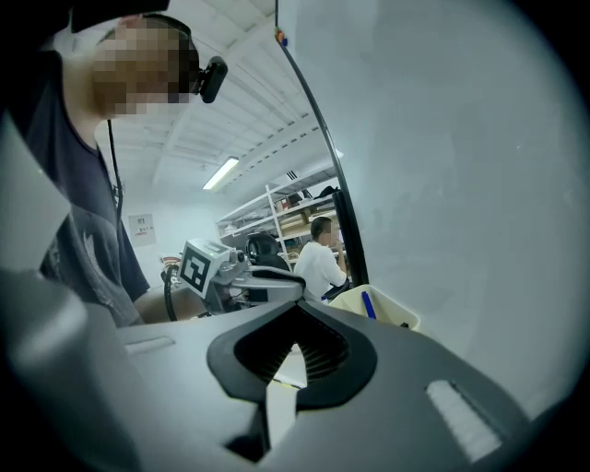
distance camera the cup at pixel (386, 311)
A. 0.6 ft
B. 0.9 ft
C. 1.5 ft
A
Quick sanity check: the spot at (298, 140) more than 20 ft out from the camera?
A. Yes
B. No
B
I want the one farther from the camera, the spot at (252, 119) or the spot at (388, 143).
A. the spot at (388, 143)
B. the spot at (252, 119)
B
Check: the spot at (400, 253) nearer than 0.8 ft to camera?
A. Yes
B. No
A
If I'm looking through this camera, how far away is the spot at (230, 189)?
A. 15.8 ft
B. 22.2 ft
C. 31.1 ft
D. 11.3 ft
D
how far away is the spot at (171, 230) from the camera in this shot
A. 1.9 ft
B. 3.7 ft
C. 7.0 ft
C
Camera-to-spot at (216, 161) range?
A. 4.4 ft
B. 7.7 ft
B
